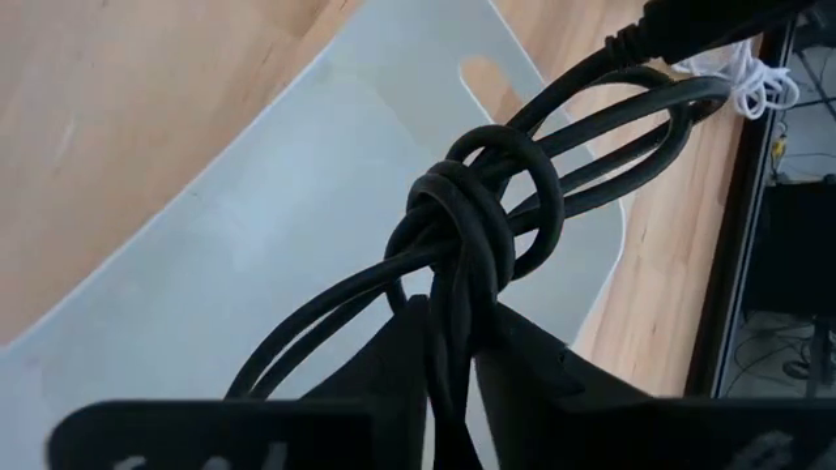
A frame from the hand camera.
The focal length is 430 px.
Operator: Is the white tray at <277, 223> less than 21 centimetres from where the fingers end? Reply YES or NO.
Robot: YES
